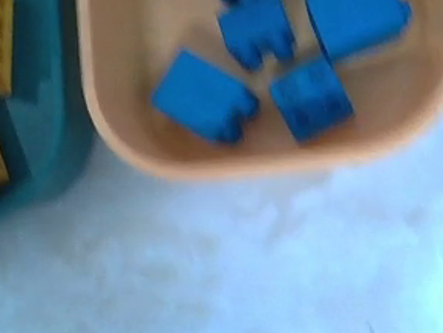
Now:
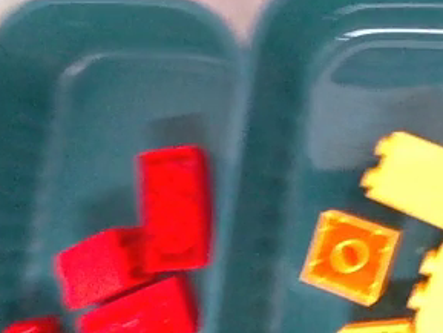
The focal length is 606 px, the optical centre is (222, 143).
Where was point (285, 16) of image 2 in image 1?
out of view
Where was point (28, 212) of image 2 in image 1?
out of view
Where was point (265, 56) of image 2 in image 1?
out of view
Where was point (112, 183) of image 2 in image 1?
out of view
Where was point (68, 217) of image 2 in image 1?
out of view
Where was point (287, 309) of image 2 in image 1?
out of view
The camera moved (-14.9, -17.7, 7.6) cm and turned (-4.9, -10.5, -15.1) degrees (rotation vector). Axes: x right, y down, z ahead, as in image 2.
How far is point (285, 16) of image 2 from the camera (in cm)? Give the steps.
In image 1: out of view, so can't triangulate
Estimated depth ≈ 27.2 cm
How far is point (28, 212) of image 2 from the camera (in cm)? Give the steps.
In image 1: out of view, so can't triangulate
Estimated depth ≈ 37.4 cm
